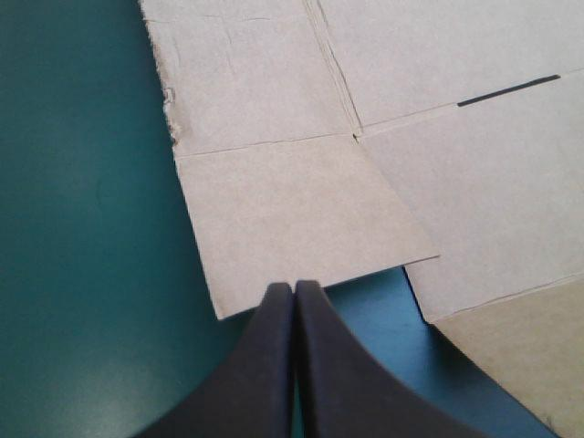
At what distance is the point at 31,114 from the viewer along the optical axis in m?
0.245

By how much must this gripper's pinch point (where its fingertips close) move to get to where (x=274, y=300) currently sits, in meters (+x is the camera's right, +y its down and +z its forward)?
(-0.005, -0.008, -0.017)

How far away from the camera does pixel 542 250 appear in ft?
0.706

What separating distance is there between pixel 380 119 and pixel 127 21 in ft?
0.511

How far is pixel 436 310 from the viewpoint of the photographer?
20.8 centimetres

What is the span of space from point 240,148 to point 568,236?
0.538 feet

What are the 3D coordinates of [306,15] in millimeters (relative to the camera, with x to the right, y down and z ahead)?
(10, -104, 260)

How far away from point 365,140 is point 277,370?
0.175 meters

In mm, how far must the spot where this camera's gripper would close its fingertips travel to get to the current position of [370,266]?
91

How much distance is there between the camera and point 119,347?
20.6cm

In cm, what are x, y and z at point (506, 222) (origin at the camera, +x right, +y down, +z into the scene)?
(10.5, 1.3, 22.0)

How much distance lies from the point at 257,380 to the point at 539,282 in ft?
0.602

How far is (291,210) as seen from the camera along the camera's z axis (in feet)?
0.706

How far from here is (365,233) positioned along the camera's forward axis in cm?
21.4

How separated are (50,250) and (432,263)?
7.26 inches

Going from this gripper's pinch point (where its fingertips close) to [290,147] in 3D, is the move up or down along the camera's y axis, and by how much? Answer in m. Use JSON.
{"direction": "up", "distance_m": 0.057}

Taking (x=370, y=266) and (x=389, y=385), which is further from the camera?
(x=370, y=266)

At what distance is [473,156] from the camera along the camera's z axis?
0.231 meters

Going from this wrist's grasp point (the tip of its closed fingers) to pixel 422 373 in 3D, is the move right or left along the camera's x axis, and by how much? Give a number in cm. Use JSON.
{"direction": "right", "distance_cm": 5.8}

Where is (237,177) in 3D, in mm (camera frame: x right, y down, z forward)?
(-25, -9, 221)

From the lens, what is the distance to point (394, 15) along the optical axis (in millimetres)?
259

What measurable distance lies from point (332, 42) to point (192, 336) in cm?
17.2

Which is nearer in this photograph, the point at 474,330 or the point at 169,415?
the point at 169,415

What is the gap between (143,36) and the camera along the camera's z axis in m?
0.260

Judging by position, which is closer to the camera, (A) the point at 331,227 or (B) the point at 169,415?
(B) the point at 169,415
